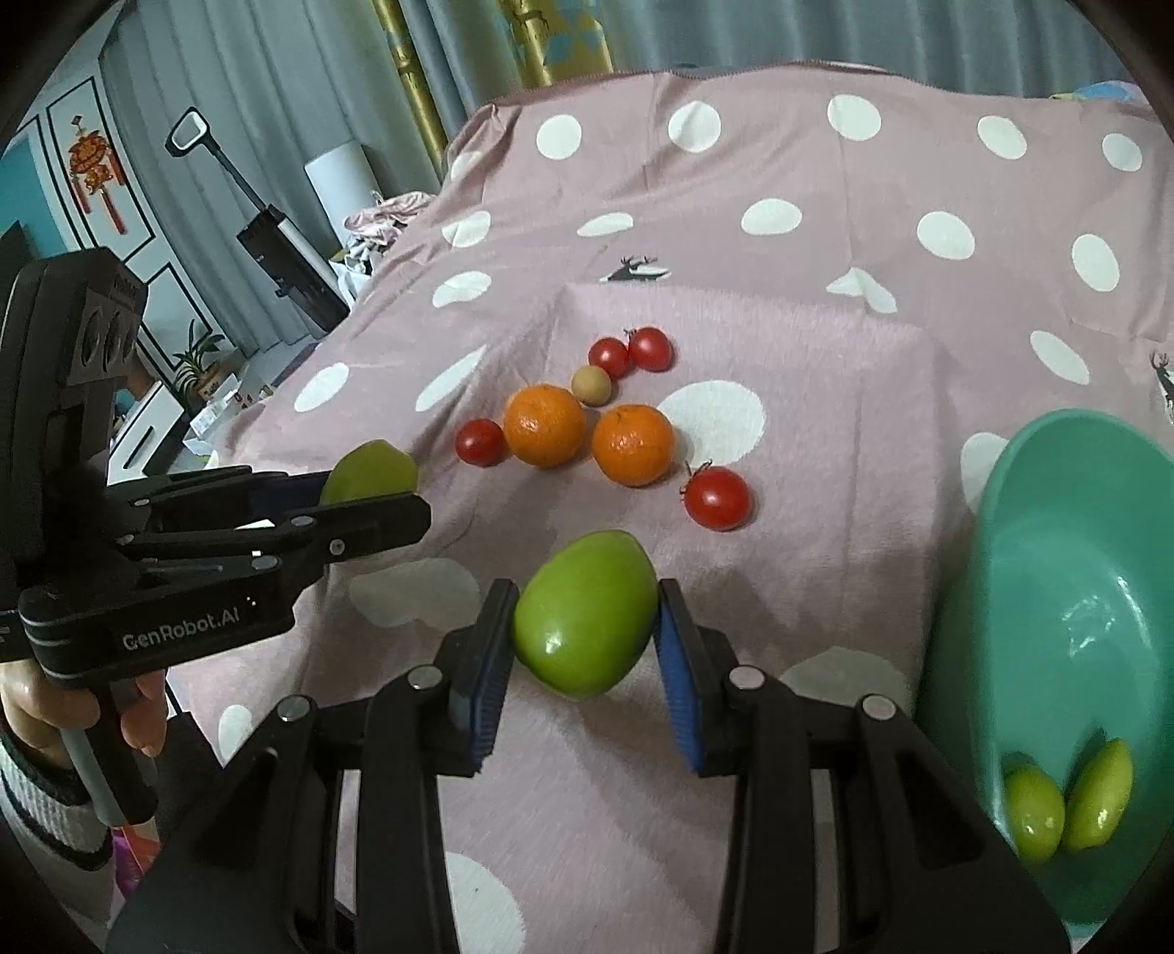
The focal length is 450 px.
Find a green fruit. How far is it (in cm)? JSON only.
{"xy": [585, 617], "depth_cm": 9.4}
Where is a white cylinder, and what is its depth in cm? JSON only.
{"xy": [344, 183], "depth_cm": 83.6}
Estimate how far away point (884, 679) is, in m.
0.117
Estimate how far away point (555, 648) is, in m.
0.092
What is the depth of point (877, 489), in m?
0.173
